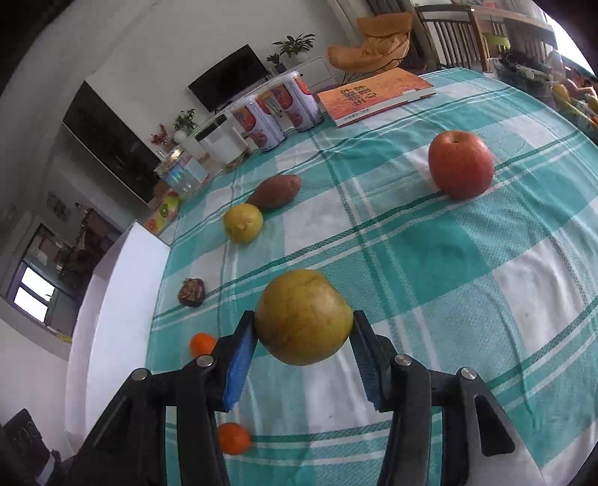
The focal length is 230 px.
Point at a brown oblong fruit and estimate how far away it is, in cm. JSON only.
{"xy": [277, 191], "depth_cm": 28.0}
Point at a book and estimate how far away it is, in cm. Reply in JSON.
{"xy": [347, 103], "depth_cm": 34.5}
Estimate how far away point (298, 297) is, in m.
0.095
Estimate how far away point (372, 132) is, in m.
0.301
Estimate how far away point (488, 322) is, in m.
0.120
